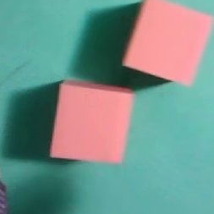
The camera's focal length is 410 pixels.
Input: How wide is the tilted cube at pixel (168, 39) where the fingers would close on it?
(A) 6.5 cm (B) 3.0 cm
Output: (B) 3.0 cm
